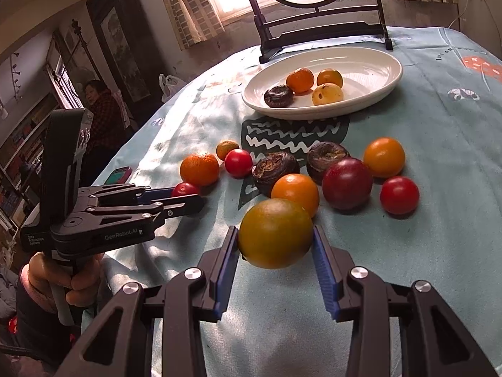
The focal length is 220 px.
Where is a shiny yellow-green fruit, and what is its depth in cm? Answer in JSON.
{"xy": [276, 229], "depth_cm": 10.1}
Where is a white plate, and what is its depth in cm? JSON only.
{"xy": [371, 73], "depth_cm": 31.3}
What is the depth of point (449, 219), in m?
0.12
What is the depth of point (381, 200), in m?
0.15
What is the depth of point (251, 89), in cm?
35.2
